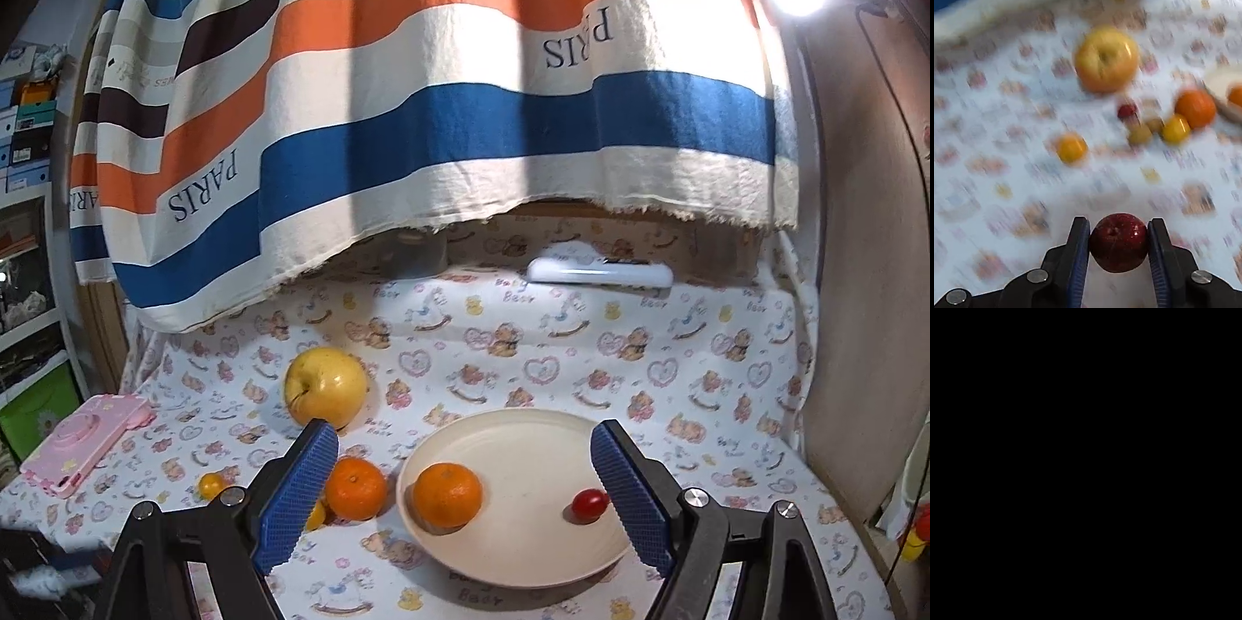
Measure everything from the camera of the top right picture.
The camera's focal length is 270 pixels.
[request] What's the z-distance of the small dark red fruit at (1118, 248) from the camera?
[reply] The camera sees the small dark red fruit at (1118, 248) at a depth of 109 millimeters.
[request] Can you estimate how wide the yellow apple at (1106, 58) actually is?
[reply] The breadth of the yellow apple at (1106, 58) is about 83 millimeters.
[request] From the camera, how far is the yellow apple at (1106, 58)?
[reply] The depth at the yellow apple at (1106, 58) is 326 millimeters.
